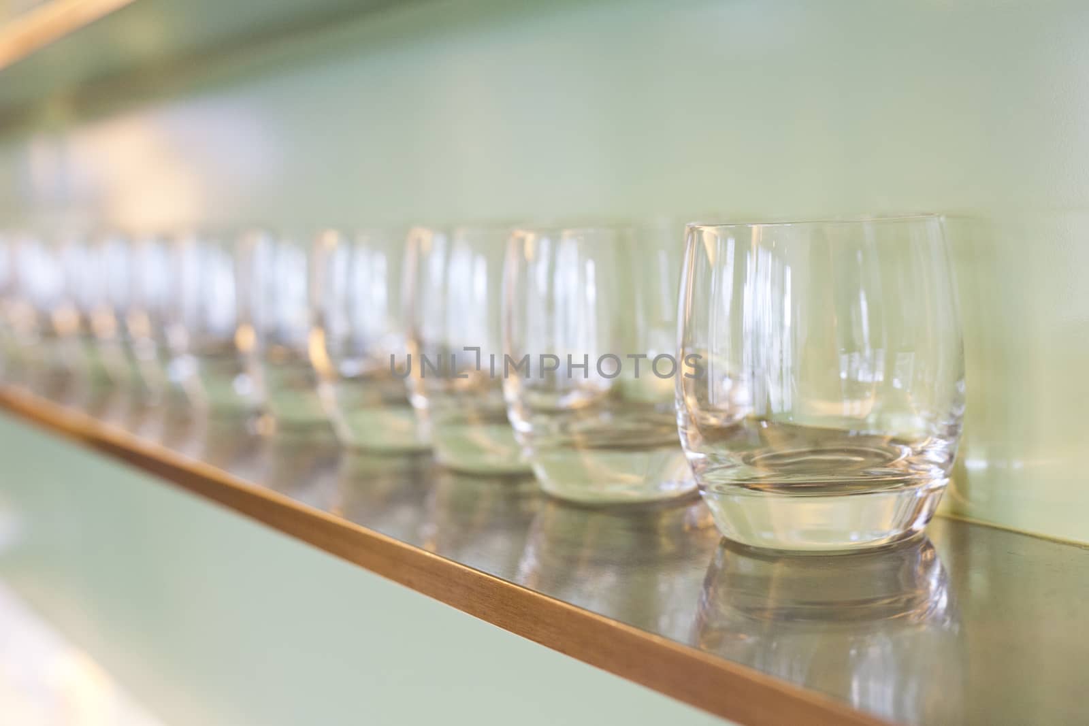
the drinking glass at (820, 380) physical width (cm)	8.1
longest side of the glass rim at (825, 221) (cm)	7.4
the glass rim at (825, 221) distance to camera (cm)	47.7
